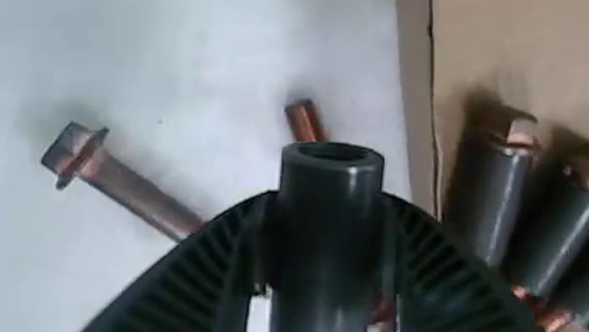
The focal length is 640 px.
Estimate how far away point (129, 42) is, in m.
0.169
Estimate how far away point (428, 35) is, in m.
0.175
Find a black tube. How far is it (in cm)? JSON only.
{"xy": [329, 198], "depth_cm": 11.7}
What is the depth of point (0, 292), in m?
0.181
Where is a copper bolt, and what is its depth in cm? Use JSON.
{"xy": [77, 155], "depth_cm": 16.6}
